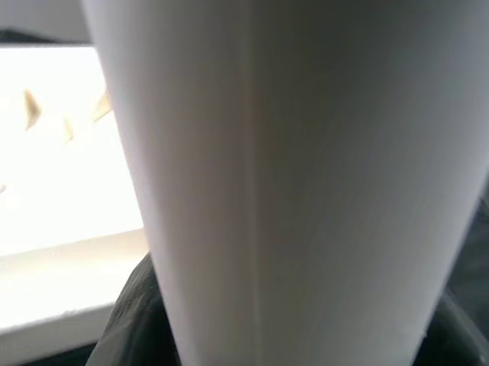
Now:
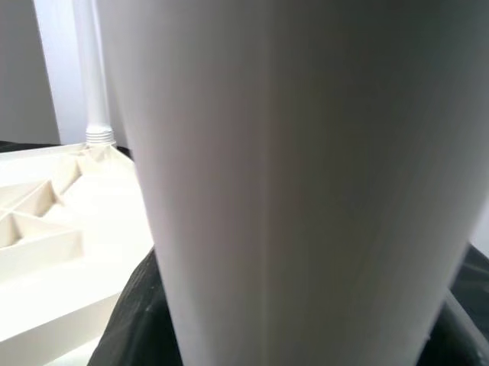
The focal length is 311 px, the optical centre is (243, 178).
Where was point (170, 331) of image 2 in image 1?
on the gripper
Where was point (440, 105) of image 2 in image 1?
out of view
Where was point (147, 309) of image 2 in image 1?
on the gripper
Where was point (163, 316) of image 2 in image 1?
on the gripper
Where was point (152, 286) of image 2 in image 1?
on the gripper
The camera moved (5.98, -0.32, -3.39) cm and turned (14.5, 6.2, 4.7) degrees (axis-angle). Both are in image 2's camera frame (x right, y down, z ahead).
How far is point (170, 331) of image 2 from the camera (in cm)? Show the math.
In image 1: it moves with the camera, so can't triangulate
Estimated depth ~ 6.1 cm
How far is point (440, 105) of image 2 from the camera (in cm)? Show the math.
In image 1: out of view, so can't triangulate
Estimated depth ~ 4.5 cm
